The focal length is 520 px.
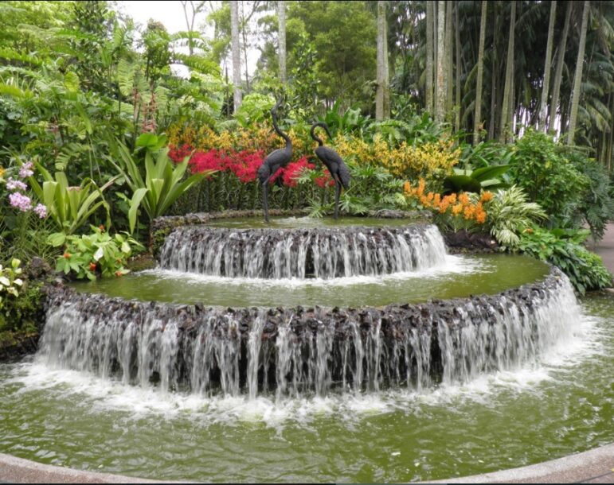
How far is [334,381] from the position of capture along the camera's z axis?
175 inches

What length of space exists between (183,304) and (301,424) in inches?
67.3

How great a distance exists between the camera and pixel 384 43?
1491 centimetres

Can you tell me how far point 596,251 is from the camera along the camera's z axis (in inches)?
438

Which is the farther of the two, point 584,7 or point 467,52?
point 467,52

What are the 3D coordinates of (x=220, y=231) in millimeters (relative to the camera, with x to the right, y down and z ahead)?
(-1121, -139, 6691)

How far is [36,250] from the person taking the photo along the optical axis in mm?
6297

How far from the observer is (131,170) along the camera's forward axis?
314 inches

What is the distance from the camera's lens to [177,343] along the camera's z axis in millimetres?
4387

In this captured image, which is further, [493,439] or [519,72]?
[519,72]

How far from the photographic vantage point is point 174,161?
9.26m

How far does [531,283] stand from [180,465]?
4.25 metres

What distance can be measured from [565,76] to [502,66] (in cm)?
447

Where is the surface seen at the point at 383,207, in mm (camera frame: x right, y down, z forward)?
(1416, -656, 9594)

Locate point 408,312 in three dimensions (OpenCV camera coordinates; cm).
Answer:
(88, 61, 453)

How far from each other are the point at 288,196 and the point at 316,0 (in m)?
23.5

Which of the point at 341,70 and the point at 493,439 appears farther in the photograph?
the point at 341,70

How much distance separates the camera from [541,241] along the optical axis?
8.55 meters

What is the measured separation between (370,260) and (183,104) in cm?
538

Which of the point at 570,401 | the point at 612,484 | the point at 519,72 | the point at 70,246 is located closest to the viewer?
the point at 612,484

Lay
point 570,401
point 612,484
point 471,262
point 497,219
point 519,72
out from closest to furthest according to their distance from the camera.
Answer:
point 612,484 < point 570,401 < point 471,262 < point 497,219 < point 519,72

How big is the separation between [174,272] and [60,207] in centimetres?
164

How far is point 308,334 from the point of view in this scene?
4297 millimetres
